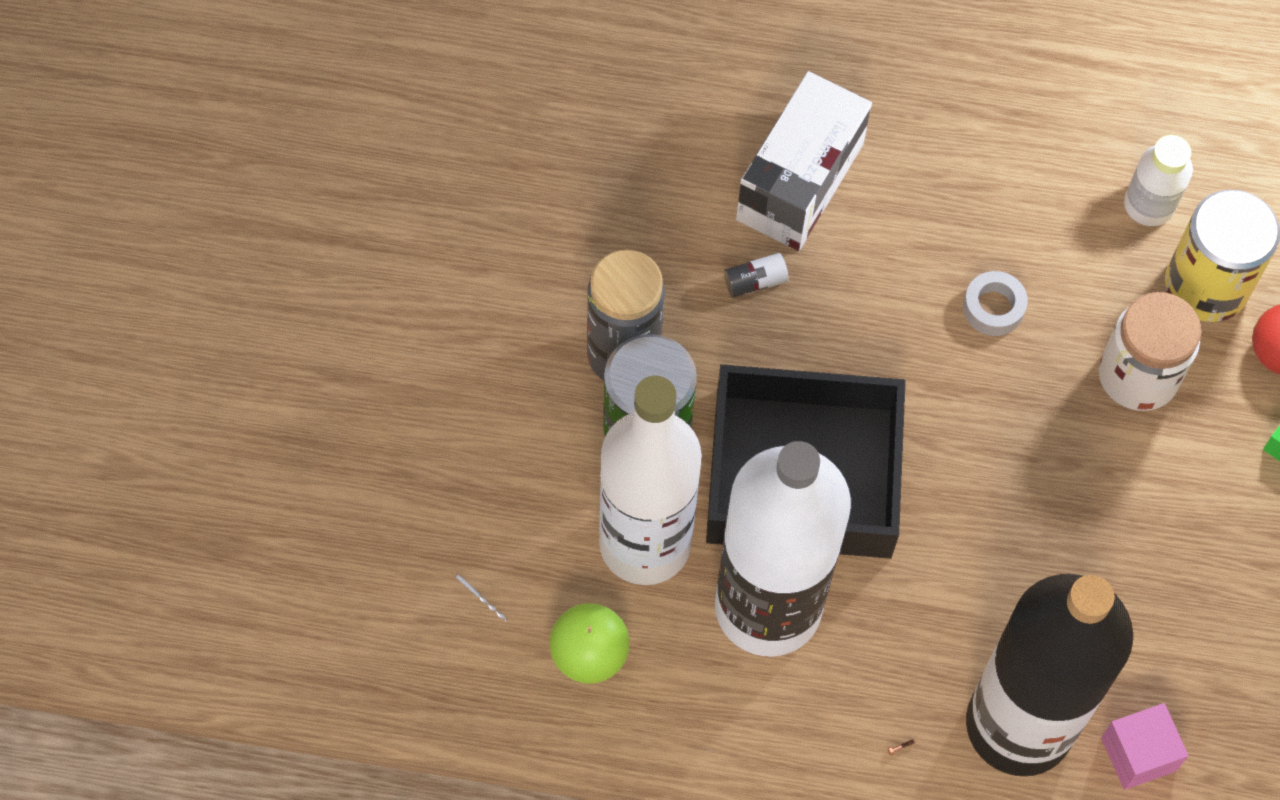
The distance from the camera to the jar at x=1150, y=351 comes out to 2.1 meters.
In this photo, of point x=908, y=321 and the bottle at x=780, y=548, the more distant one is point x=908, y=321.
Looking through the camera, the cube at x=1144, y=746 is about 2.0 meters away.
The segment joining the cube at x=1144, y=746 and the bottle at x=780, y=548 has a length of 0.4 meters.
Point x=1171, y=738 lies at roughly 2.0 meters from the camera.
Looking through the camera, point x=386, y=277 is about 2.2 meters away.
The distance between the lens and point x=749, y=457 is 2.1 meters.
